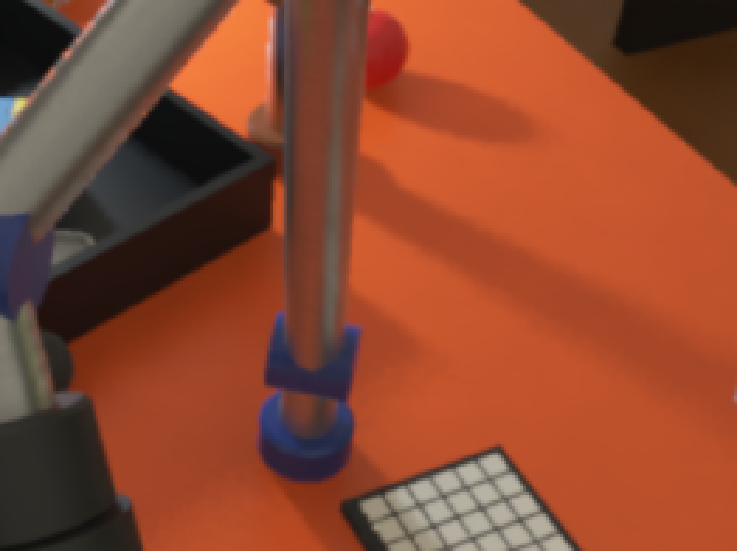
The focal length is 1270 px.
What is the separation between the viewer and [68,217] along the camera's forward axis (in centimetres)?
107.7

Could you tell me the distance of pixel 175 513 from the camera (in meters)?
0.864

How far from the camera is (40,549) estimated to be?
0.485 meters

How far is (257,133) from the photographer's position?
3.744 feet

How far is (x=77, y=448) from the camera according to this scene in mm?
501

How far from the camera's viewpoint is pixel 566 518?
0.898 metres
